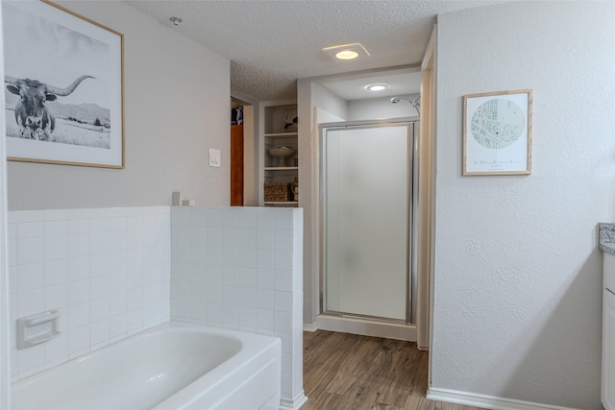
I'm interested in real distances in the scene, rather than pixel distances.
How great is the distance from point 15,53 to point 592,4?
8.71ft

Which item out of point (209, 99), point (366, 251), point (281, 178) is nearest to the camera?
point (209, 99)

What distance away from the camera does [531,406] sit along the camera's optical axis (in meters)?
2.14

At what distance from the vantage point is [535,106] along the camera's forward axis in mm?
2121

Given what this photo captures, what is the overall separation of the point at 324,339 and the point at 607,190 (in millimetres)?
2224

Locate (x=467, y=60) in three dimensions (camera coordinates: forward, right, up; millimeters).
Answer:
(2223, 878, 796)

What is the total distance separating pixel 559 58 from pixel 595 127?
397 mm

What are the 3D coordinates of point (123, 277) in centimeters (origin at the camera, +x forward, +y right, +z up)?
(212, -96, -38)

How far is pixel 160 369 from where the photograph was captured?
7.05 ft

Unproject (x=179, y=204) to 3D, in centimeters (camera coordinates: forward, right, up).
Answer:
(247, -78, 1)

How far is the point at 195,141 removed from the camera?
2.68 meters

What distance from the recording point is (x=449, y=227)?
7.49 ft

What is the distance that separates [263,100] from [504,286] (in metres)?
3.05

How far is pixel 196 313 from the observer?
2396 millimetres

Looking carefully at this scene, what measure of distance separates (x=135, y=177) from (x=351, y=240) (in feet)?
6.26

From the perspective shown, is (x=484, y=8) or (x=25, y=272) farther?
(x=484, y=8)

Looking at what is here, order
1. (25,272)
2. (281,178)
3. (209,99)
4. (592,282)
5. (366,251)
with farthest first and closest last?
(281,178), (366,251), (209,99), (592,282), (25,272)

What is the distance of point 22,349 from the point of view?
1647 millimetres

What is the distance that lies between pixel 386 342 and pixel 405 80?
7.26ft

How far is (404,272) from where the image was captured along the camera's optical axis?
3.32 m

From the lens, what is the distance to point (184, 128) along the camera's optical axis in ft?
8.41

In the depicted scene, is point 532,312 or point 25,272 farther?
point 532,312

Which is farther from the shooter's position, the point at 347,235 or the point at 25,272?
the point at 347,235
